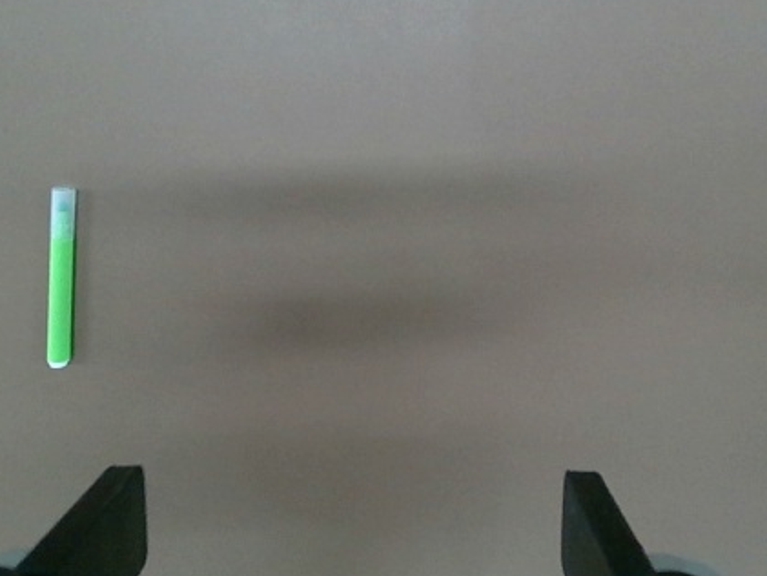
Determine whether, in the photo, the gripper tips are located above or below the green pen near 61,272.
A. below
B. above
A.
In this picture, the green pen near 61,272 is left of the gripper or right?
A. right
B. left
B.
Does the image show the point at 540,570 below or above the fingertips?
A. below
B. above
A.
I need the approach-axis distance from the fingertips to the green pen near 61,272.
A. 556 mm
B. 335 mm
B.
